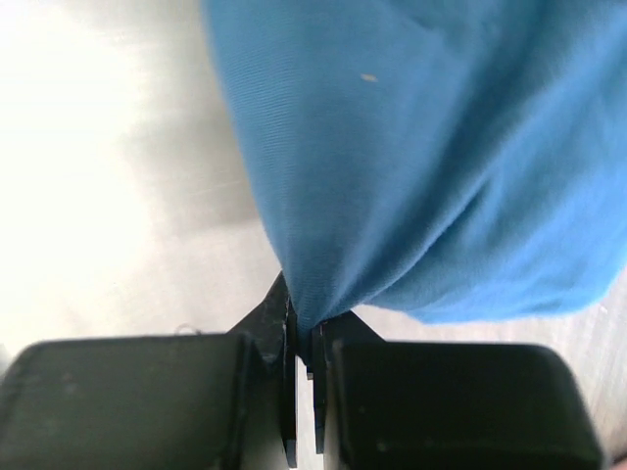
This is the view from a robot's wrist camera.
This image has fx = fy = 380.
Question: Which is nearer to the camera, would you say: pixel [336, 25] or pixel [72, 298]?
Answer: Pixel [336, 25].

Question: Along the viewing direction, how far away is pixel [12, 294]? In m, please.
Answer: 0.167 meters.

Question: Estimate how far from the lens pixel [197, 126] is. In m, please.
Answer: 0.157 meters.

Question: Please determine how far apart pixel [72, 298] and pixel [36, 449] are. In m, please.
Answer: 0.173 meters.

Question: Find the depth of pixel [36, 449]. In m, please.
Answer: 0.029 meters.

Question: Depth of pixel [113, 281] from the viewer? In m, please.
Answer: 0.177 meters.

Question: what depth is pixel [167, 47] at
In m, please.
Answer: 0.142 meters.

